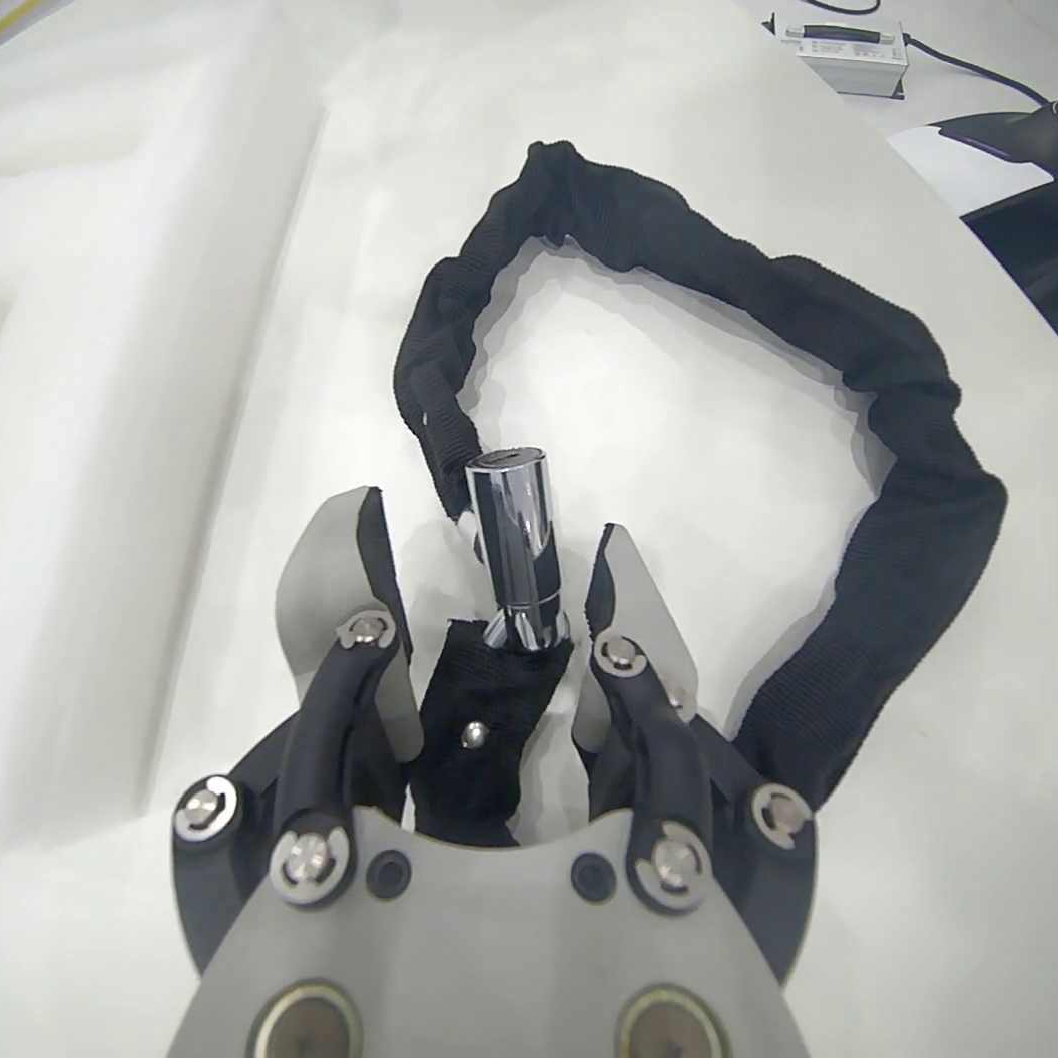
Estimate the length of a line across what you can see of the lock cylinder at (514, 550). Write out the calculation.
Actual size ≈ 1.8 cm
Edges: (480, 554), (556, 546)
Size in pixels = √((556 − 480)² + (554 − 546)²) = 76 px
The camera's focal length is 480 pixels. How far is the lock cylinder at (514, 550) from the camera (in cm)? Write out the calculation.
Distance from the camera = focal length × actual size / size in pixels = 480 × 1.8 / 76 = 11.4 cm
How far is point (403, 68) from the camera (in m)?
0.21
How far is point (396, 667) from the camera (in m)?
0.08
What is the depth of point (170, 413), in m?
0.14
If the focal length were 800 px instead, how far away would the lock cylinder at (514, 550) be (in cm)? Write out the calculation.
Distance from the camera = focal length × actual size / size in pixels = 800 × 1.8 / 76 = 18.9 cm
